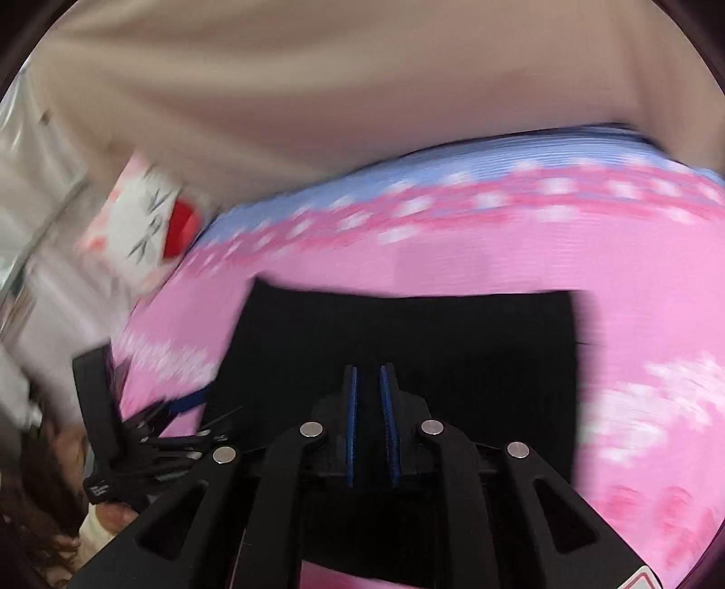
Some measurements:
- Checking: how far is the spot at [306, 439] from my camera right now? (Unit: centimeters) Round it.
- The camera is 7 cm from the spot at [306, 439].
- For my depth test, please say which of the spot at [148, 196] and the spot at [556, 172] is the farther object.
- The farther one is the spot at [148, 196].
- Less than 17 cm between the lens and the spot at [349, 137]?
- no
